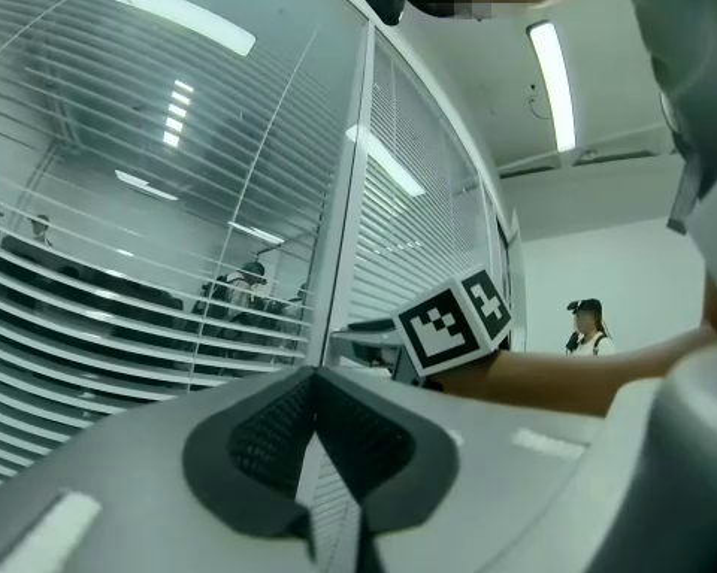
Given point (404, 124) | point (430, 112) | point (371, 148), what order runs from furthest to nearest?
point (430, 112) > point (404, 124) > point (371, 148)

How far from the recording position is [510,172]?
7.113ft

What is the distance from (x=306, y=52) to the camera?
334 millimetres

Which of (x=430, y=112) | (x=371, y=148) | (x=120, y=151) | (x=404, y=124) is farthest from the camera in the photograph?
(x=430, y=112)

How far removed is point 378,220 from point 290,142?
0.766 feet

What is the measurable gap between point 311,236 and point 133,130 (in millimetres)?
281

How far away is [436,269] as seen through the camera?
65.4 centimetres

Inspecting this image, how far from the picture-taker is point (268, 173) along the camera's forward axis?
0.932 feet

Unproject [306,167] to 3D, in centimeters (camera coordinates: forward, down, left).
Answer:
(33.3, -19.7, 8.1)

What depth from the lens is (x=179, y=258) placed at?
0.199 m

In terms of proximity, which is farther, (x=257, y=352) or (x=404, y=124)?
(x=404, y=124)

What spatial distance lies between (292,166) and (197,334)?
0.278 m

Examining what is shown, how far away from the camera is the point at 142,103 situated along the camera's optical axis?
142mm

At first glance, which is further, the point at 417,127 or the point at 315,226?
the point at 417,127

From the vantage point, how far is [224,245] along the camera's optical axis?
0.753 feet

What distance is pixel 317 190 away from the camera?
348mm

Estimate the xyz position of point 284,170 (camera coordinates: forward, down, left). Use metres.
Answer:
(0.303, -0.178, 0.110)

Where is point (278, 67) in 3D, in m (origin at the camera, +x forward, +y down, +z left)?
(0.285, -0.403, 0.131)

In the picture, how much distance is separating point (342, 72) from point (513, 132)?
2349 mm

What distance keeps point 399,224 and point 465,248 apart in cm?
47.0

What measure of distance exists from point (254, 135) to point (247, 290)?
0.754ft

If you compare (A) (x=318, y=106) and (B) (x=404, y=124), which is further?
(B) (x=404, y=124)

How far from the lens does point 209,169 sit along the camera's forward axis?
220 mm
